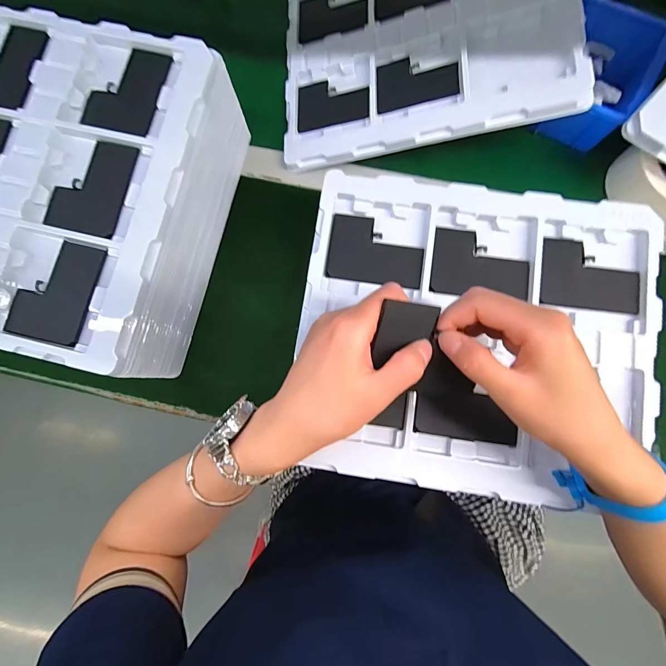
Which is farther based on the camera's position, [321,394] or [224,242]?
[224,242]

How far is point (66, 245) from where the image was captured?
30.9cm

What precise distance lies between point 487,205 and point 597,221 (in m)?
0.102

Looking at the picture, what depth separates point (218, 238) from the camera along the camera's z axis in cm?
41.1

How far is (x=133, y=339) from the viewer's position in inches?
11.76

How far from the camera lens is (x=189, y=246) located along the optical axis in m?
0.356

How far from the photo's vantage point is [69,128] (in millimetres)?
318

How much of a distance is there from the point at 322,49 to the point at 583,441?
1.639ft

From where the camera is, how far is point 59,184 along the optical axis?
31.6cm

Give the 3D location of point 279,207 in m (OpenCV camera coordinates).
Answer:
(-0.066, -0.155, 0.425)

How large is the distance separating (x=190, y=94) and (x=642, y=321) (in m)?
0.461

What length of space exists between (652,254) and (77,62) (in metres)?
0.568

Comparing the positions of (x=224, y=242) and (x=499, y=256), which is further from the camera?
(x=224, y=242)

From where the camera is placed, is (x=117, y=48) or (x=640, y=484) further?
(x=117, y=48)

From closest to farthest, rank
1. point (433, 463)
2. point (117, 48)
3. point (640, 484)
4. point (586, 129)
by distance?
1. point (640, 484)
2. point (433, 463)
3. point (117, 48)
4. point (586, 129)

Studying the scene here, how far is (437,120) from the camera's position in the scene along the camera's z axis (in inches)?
14.28

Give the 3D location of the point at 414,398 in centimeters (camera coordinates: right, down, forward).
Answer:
(7.3, 5.9, 30.5)

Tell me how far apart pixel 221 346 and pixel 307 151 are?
0.836ft

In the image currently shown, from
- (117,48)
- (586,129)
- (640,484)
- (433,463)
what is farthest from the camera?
(586,129)

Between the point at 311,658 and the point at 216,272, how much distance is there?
36.3 centimetres

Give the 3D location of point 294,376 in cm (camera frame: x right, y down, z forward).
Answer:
(-2.6, 3.0, 23.4)

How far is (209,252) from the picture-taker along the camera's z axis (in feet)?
1.312

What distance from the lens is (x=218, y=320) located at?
414 millimetres
